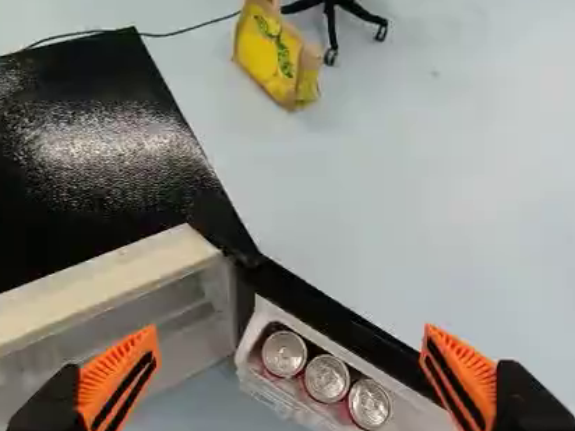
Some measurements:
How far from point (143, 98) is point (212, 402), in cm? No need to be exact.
87 cm

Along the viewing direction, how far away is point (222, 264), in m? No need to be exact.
0.38 m

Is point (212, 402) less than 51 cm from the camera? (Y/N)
N

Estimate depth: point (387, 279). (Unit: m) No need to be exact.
1.24 m

